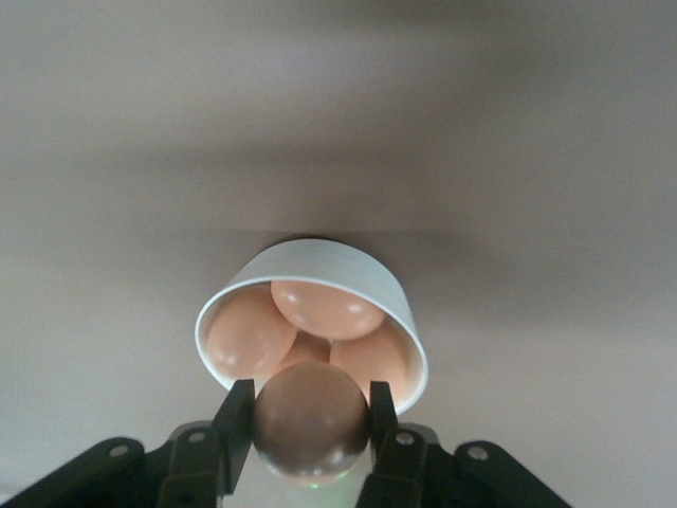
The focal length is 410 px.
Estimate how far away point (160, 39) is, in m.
0.17
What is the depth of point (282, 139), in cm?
18.4
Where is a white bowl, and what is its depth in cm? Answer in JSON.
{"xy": [316, 256], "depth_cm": 19.1}
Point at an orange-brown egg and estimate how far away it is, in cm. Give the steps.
Pixel: (310, 418)
Edge pixels: (284, 475), (338, 368)
Apparent size = √((338 − 284)² + (475 − 368)²) = 120 px
Actual size ≈ 3.9 cm
Depth = focal length × actual size / apparent size = 410 × 3.9 / 120 = 13.3 cm
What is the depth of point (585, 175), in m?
0.17
